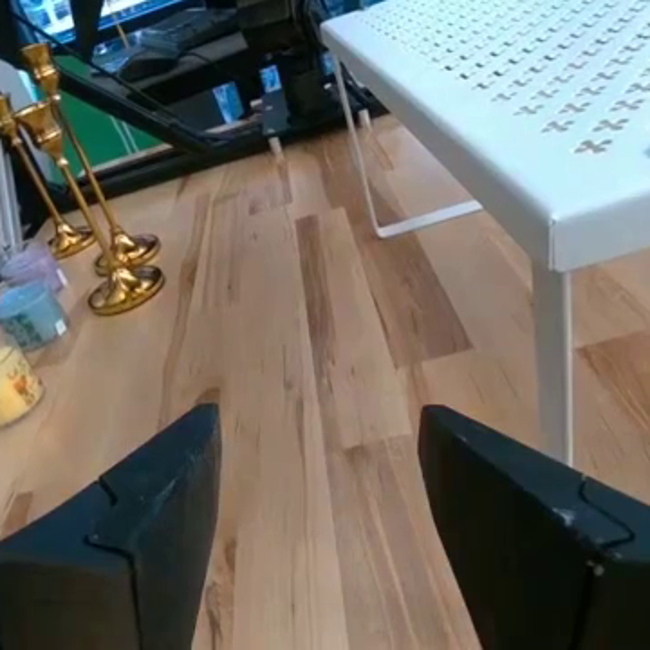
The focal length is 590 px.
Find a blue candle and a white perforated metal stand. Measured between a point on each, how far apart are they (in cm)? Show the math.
Blue candle: pixel (24, 307), depth ~ 45.2 cm
White perforated metal stand: pixel (385, 232), depth ~ 44.7 cm
Difference across the image ~ 28.4 cm
Depth difference = 45.2 - 44.7 = 0.5 cm
Distance = sqrt(difference across the image**2 + depth difference**2) = sqrt(28.4**2 + 0.5**2) = 28.4 cm
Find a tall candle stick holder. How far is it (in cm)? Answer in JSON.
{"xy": [132, 282], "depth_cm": 48.3}
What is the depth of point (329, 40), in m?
0.342
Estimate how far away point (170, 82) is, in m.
1.061
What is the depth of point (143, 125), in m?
0.693
